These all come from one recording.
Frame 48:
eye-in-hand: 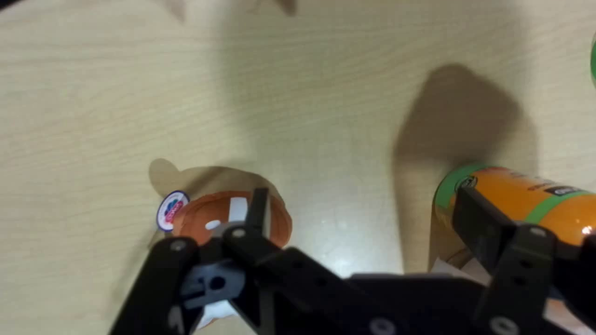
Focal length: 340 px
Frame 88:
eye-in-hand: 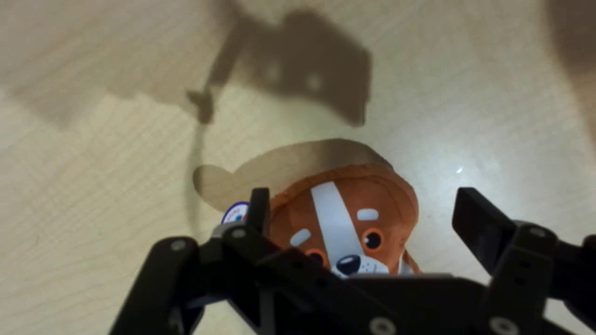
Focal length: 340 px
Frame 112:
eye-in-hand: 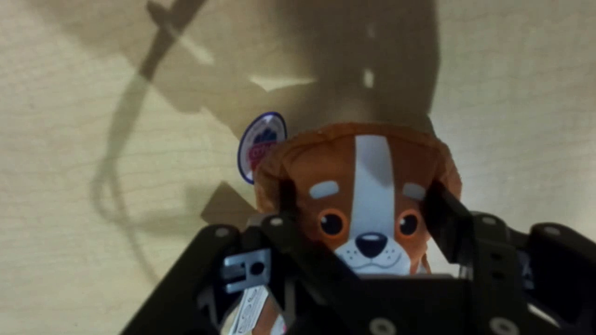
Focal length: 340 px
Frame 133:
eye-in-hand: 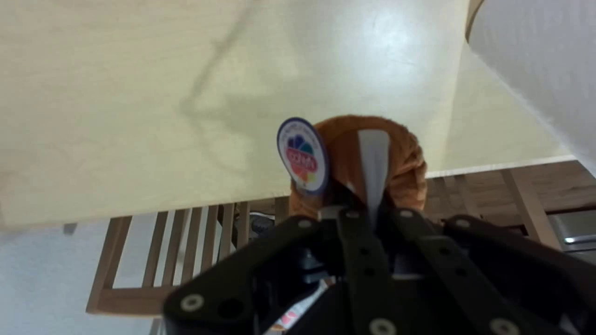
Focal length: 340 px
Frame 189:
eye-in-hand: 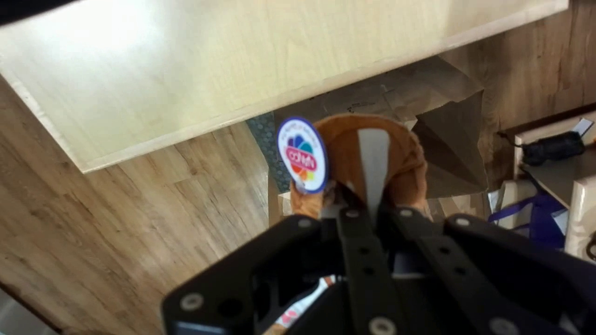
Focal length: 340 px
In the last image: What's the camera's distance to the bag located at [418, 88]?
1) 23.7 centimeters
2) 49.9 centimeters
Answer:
2
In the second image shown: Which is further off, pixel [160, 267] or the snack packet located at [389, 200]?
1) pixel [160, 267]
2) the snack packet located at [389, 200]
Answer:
2
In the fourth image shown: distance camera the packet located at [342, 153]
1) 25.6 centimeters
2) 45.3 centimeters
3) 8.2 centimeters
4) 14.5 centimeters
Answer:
4
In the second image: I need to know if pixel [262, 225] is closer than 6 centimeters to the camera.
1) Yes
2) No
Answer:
2
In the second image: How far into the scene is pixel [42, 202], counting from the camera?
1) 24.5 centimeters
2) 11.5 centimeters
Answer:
1
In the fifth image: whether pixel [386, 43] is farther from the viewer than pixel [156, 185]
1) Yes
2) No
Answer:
2
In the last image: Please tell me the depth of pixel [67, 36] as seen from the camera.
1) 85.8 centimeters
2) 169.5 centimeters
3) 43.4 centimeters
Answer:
3
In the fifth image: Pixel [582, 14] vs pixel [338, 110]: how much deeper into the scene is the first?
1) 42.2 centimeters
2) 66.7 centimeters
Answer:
2
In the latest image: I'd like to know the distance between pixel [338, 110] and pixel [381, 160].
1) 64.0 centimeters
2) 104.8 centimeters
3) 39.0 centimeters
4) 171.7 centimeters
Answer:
3
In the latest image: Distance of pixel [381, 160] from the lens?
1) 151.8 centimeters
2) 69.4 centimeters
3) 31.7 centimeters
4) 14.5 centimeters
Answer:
4
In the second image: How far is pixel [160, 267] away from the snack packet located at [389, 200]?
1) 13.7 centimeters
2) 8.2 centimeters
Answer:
1
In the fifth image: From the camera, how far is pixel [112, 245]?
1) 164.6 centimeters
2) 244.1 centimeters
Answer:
1
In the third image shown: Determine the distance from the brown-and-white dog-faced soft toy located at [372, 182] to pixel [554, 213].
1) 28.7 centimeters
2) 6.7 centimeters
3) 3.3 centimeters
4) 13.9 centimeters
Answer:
4
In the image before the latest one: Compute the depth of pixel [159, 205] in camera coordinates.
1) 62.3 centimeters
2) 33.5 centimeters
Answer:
1
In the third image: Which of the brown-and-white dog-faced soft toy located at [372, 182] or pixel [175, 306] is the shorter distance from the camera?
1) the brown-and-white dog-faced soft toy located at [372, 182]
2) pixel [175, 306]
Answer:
2
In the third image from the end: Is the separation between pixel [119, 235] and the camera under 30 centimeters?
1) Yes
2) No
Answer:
1
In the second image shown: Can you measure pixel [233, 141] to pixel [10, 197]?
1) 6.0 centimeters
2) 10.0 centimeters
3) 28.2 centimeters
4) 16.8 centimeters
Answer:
4
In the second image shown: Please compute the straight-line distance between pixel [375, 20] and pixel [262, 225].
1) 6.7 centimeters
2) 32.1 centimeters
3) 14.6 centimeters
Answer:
3
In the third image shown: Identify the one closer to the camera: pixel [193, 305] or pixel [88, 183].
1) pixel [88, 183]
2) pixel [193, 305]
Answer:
2
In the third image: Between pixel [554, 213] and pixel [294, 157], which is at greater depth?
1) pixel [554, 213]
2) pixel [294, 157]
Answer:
1
